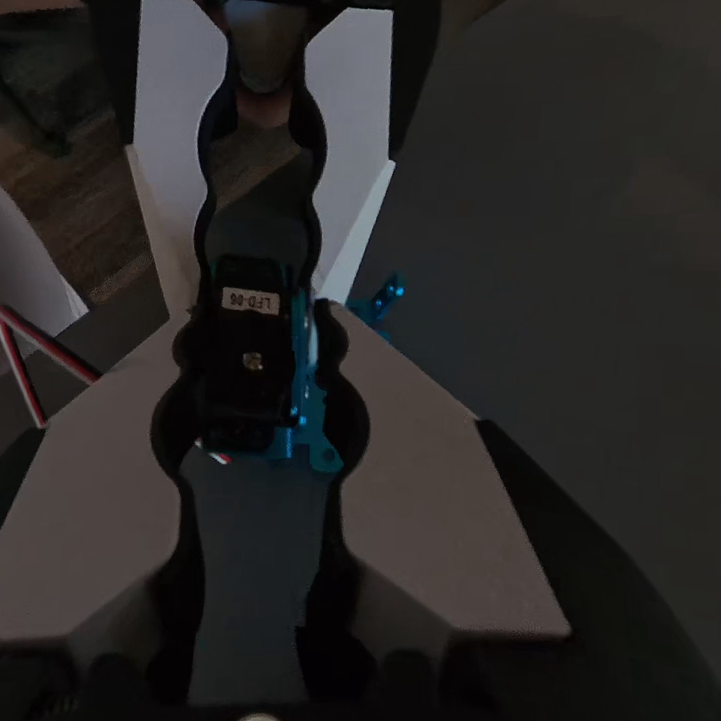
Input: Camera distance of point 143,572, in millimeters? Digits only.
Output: 66
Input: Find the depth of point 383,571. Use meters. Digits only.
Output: 0.071
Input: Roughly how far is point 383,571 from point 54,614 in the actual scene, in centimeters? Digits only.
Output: 4.0
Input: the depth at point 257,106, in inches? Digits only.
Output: 8.6
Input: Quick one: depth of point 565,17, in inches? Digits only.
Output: 10.3
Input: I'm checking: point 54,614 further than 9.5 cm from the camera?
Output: no
